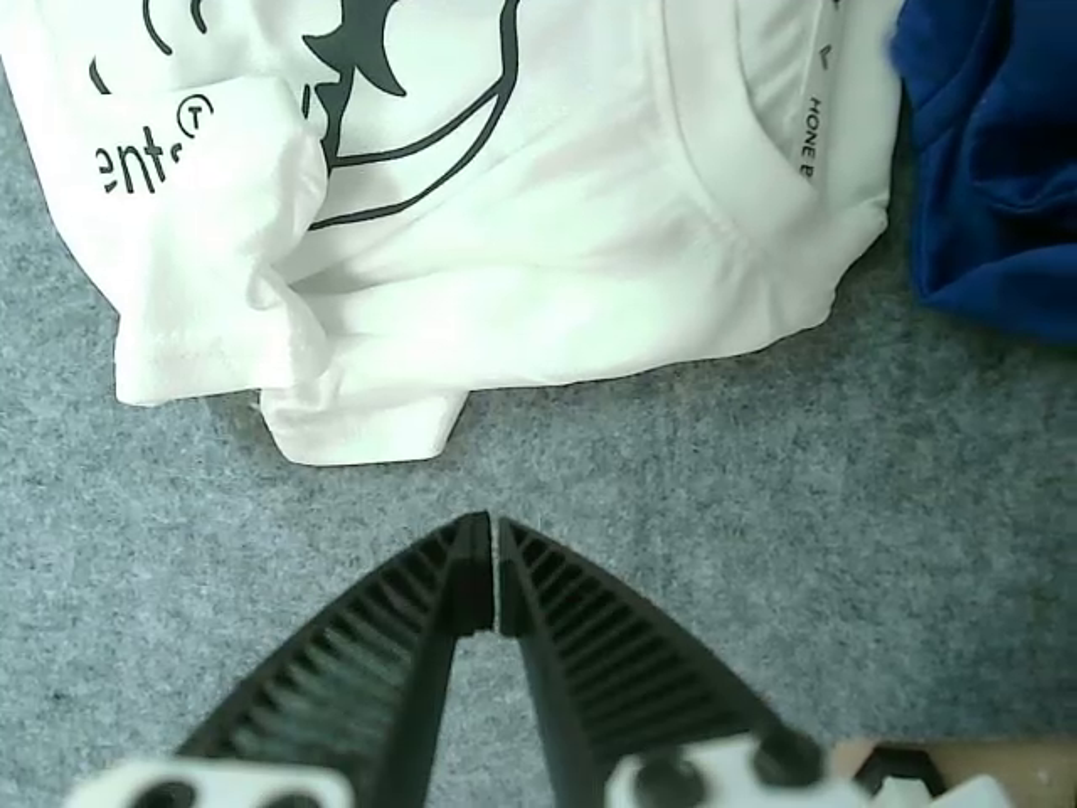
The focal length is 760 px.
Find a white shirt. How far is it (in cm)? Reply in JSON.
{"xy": [505, 219], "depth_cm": 20.2}
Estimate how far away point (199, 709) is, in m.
0.267
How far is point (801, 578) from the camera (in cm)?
21.1
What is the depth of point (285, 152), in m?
0.187
